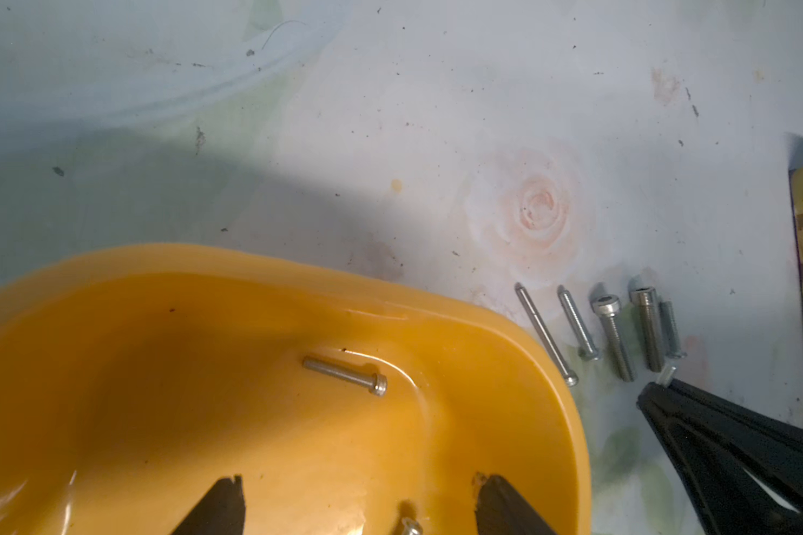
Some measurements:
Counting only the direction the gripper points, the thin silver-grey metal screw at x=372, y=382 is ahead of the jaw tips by 5.5 cm.
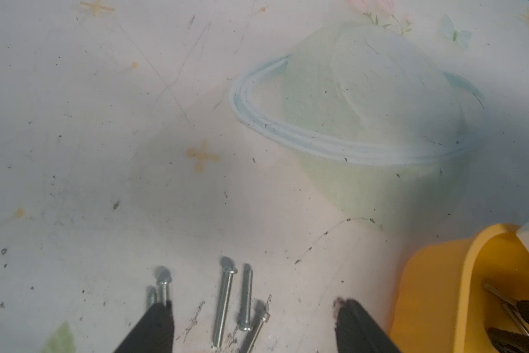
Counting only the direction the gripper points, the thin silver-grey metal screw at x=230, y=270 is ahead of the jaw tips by 7.0 cm.
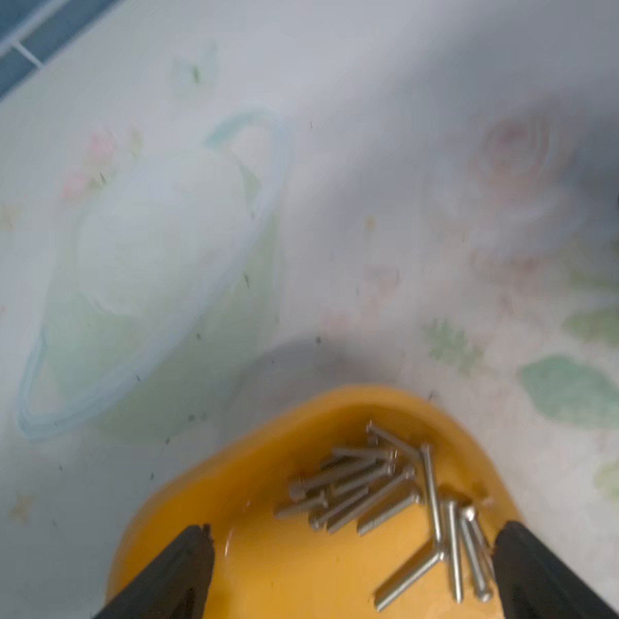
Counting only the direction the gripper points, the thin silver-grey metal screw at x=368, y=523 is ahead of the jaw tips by 5.5 cm.
